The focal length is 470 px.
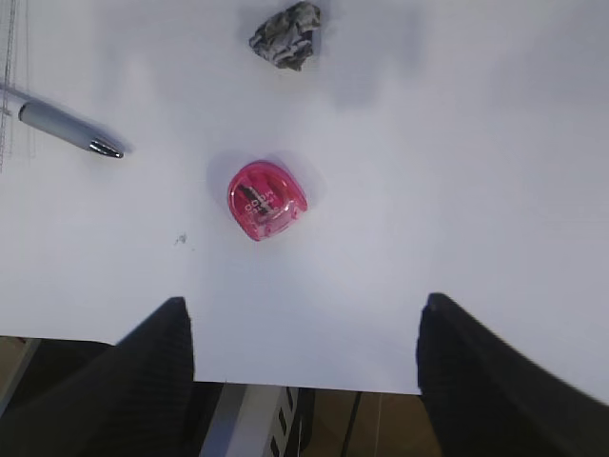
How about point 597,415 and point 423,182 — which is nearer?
point 597,415

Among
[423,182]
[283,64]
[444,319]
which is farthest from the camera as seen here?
[423,182]

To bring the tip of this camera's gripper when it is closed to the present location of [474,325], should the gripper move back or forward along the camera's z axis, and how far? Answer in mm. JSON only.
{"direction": "back", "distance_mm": 22}

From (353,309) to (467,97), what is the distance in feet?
0.448

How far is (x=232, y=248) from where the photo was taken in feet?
0.904

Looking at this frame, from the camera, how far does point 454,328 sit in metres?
0.097

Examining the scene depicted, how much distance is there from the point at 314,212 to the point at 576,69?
0.503 feet

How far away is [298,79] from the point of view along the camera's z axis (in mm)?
247

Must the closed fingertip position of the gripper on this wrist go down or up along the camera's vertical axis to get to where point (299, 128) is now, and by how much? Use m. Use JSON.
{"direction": "up", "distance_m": 0.070}

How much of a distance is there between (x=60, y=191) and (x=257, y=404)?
523 millimetres

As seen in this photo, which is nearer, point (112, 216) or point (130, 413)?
point (130, 413)

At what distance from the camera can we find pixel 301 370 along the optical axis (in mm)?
296

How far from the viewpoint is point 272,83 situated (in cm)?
24.8

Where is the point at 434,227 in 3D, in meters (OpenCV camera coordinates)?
(0.073, 0.010, 0.265)

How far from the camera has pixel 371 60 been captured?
242mm

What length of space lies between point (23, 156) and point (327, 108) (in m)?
0.174

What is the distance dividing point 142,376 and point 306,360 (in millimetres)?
218

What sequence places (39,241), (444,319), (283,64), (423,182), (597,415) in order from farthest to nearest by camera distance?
1. (39,241)
2. (423,182)
3. (283,64)
4. (444,319)
5. (597,415)

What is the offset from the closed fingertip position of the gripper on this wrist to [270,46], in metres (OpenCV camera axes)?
(-0.016, -0.105, 0.107)

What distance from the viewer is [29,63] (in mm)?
252

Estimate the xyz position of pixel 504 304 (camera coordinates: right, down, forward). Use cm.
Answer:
(11.7, 5.5, 27.6)

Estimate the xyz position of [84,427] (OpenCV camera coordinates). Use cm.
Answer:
(-3.1, 3.1, 6.6)

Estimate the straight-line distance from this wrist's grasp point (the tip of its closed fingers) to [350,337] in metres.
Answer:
0.177

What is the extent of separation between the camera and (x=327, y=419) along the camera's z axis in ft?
3.861

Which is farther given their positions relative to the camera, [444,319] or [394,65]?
[394,65]

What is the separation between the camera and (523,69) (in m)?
0.239

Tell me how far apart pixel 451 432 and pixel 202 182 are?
19.9 cm
